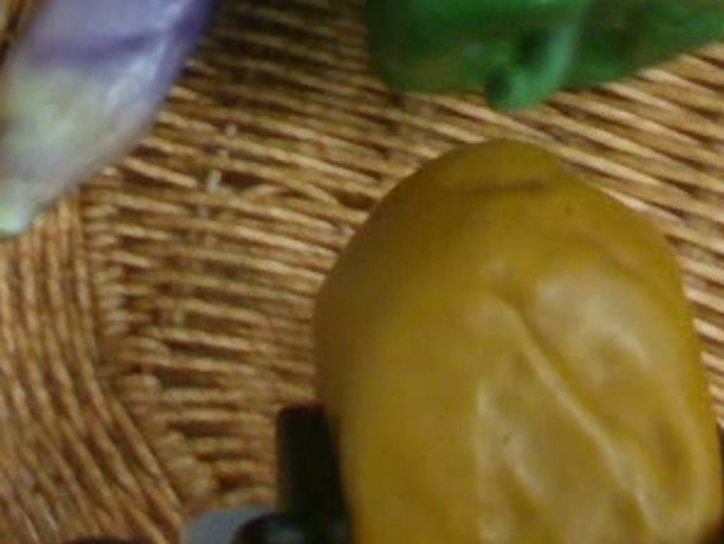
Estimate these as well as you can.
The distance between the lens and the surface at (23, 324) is 27.2 cm.
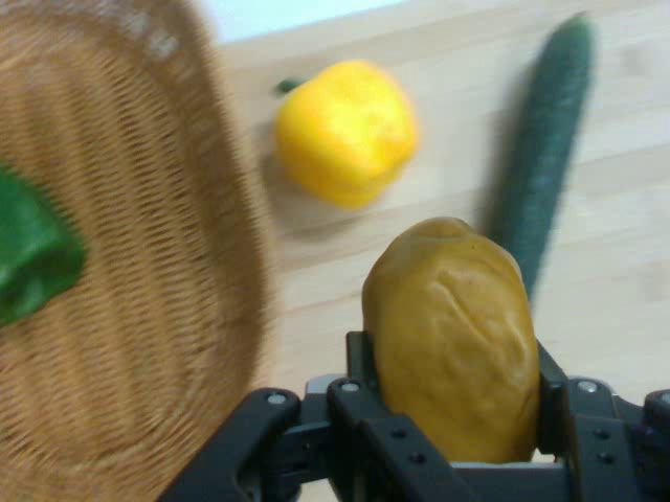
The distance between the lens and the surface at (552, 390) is 14.4 cm.
